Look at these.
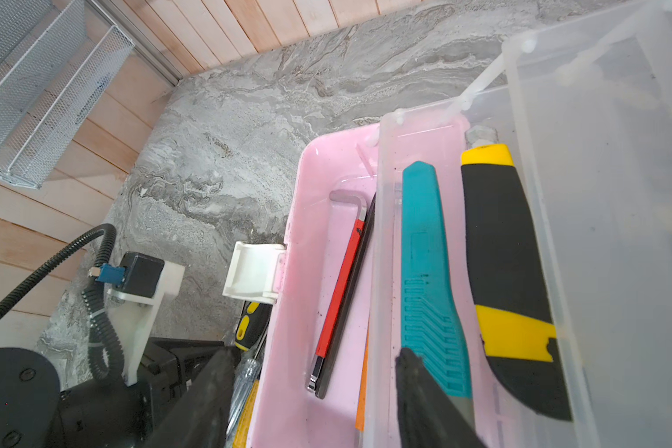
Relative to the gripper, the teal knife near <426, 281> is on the right.
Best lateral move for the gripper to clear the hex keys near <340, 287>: left.
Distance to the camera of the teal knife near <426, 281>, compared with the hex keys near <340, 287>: closer.
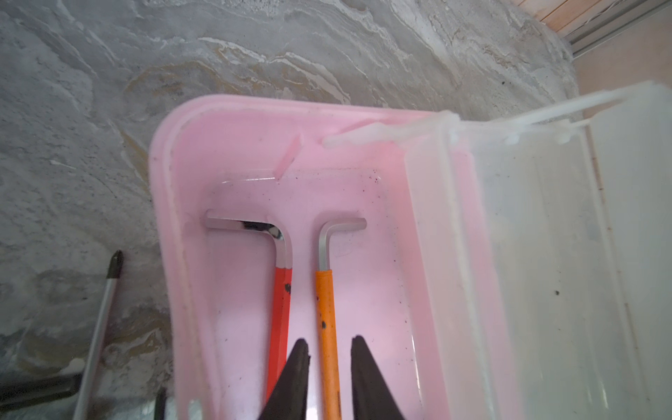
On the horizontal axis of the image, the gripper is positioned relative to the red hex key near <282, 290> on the right.
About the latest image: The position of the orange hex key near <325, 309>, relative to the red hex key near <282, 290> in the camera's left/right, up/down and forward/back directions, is 1.0 inches to the right, 0.5 inches down and 0.4 inches forward.
